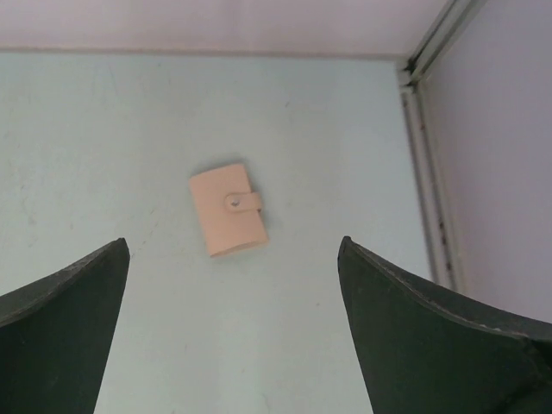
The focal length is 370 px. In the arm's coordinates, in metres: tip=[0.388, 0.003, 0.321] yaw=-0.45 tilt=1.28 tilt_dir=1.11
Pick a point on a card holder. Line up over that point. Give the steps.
Card holder: pixel (228, 210)
Spot straight below the gripper: (229, 319)
Gap right in the image ≈ -0.001 m
Gap up in the image ≈ 0.126 m
Image right, in the arm's axes = (cos(yaw), sin(yaw)) = (cos(-0.45), sin(-0.45)) = (0.900, -0.435)
Image up, in the arm's axes = (-sin(yaw), cos(yaw)) = (0.435, 0.900)
Move = gap right · image right + gap up · image up = -0.001 · (0.900, -0.435) + 0.126 · (0.435, 0.900) = (0.054, 0.114) m
Goal = tip + move = (0.388, 0.003) + (0.054, 0.114) = (0.442, 0.117) m
Distance to move = √(0.054² + 0.114²) = 0.126 m
Lined up to begin with (within 0.02 m)? 0.126 ≥ 0.02, so no
